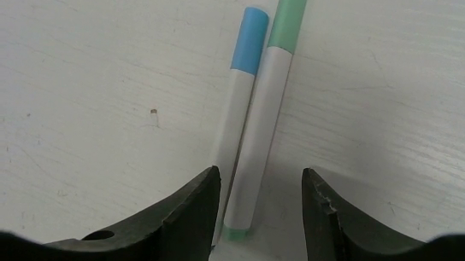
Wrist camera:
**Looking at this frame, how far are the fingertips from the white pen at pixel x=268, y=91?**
1.6 inches

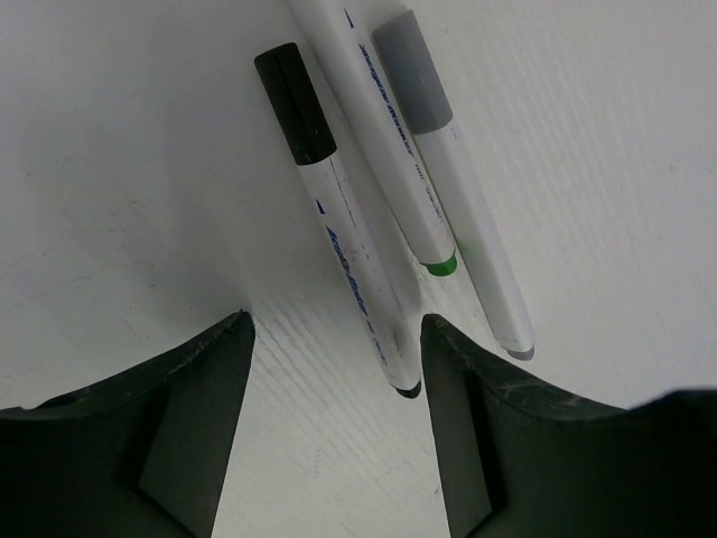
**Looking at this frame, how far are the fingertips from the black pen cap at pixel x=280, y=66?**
3.1 inches

